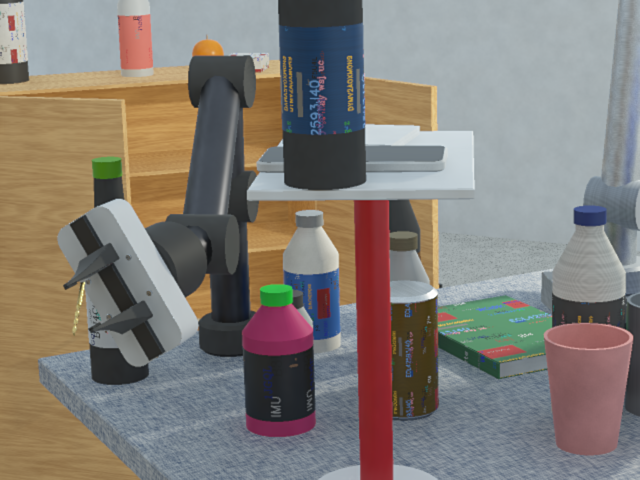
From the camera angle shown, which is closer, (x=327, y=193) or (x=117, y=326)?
(x=327, y=193)

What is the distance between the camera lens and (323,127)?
3.422 ft

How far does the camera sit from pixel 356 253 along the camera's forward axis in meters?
1.182

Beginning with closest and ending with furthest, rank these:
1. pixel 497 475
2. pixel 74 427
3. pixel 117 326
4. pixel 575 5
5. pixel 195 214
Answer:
pixel 117 326 < pixel 497 475 < pixel 195 214 < pixel 74 427 < pixel 575 5

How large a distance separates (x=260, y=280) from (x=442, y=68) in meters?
2.139

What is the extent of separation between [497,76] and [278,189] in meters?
4.134

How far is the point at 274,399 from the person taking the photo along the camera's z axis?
1.370 m

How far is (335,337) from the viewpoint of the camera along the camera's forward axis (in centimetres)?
162.5

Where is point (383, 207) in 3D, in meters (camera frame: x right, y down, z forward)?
(0.050, -0.026, 1.168)

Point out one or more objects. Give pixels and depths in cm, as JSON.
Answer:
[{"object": "cup", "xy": [587, 384], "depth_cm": 129.1}, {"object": "book", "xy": [495, 335], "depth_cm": 160.1}]

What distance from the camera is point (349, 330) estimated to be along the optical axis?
1.693m

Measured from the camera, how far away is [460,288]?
6.066 ft

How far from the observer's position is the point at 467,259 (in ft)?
16.293

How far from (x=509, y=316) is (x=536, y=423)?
287 mm

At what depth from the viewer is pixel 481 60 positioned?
16.815 ft

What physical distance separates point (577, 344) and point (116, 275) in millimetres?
429

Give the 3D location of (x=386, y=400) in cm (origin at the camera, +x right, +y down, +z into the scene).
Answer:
(5.4, 13.0, 120.6)

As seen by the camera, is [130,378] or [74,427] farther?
[74,427]
